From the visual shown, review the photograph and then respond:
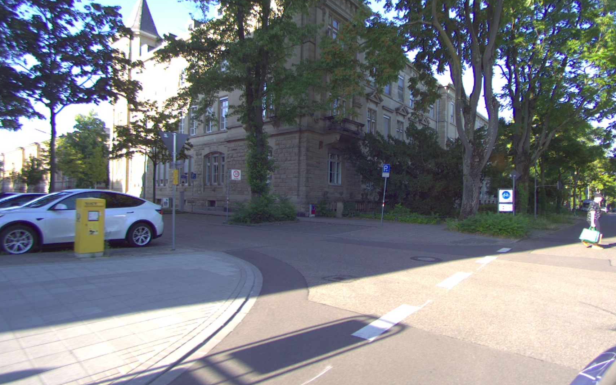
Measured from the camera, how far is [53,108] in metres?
12.8

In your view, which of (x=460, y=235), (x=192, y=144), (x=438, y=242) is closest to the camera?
(x=438, y=242)

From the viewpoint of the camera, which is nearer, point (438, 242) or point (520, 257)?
point (520, 257)

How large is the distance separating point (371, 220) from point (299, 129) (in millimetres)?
8302

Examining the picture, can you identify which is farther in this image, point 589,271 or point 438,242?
point 438,242

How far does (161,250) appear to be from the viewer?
31.1ft

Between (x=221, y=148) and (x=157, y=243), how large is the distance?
21.6 m

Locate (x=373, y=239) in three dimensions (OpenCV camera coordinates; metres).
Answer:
(2.50, 1.73, 13.58)

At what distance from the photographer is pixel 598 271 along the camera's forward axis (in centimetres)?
750

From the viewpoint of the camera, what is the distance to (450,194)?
77.7 ft

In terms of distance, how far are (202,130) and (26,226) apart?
88.2ft

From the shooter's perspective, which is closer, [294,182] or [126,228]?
[126,228]

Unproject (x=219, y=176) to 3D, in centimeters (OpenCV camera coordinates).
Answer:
(-809, -140, 3240)

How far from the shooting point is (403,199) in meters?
22.7

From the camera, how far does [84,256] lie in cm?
793

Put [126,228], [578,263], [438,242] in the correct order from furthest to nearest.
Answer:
[438,242] → [126,228] → [578,263]

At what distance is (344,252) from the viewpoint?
979 centimetres

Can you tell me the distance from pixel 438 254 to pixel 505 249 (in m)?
3.22

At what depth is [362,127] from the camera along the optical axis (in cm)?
2814

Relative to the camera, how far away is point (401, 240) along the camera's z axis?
541 inches

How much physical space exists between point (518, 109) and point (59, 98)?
27384mm

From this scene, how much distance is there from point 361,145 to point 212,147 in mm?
13634

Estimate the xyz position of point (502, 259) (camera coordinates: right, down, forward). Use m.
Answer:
(4.88, 1.61, 9.01)
